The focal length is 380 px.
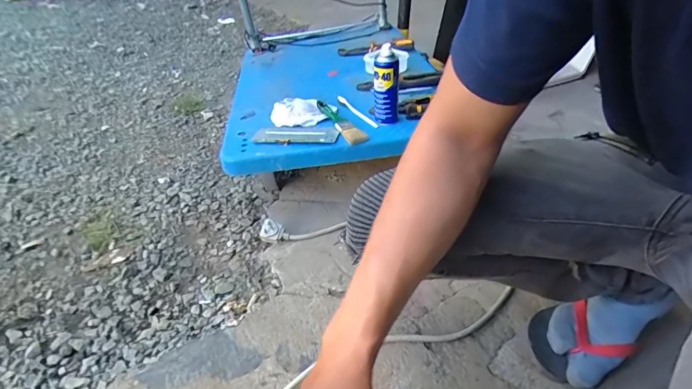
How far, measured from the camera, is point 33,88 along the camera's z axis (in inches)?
58.38

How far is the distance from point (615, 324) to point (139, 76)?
1.709m

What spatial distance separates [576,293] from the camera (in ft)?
1.758

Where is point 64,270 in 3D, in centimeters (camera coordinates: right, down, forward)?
(-55.5, 15.1, 75.6)

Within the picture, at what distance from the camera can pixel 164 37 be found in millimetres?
2038

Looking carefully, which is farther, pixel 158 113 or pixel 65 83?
pixel 65 83

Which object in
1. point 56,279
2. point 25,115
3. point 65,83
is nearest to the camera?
point 56,279

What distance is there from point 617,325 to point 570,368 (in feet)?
0.302

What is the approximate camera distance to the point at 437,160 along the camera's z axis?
36.7cm

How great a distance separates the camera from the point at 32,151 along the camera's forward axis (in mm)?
1103

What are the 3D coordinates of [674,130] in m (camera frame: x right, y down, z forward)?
(0.258, -0.050, 0.300)

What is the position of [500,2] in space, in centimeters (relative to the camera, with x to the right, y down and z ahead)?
(11.1, -13.8, 27.5)

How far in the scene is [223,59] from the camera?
178.1cm

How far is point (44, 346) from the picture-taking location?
2.030 feet

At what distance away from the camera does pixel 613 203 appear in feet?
1.314

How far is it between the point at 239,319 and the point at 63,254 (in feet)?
1.397

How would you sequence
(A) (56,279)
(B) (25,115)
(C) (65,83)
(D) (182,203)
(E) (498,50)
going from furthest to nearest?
(C) (65,83) > (B) (25,115) > (D) (182,203) > (A) (56,279) > (E) (498,50)

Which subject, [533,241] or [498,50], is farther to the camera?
[533,241]

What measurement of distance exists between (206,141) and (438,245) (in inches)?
38.43

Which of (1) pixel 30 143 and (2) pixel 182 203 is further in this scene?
(1) pixel 30 143

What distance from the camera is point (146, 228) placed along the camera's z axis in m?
0.860

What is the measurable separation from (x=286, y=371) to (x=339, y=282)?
18.6 centimetres

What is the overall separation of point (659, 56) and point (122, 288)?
32.54 inches
